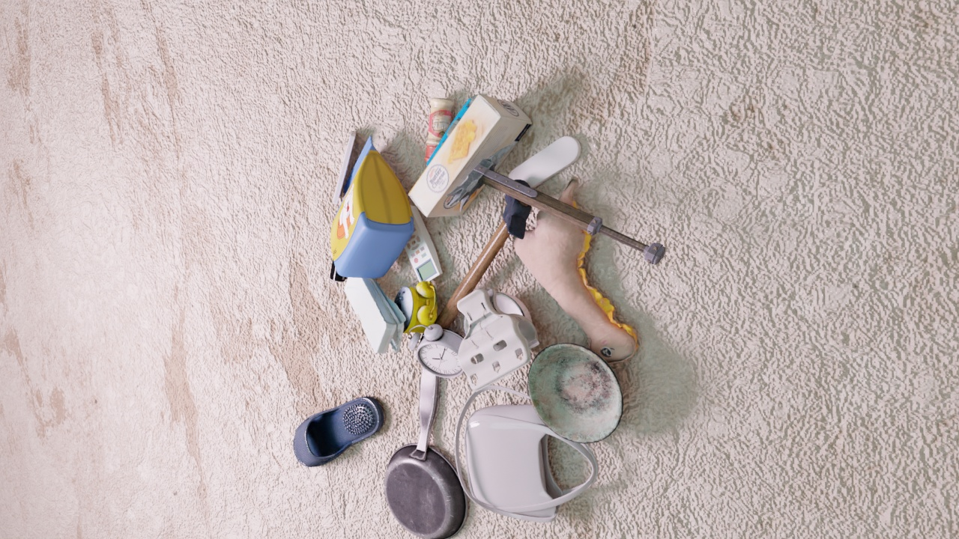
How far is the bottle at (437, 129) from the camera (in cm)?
116.9
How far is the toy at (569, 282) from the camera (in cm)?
103.8
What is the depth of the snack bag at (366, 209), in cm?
122.1
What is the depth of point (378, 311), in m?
1.196
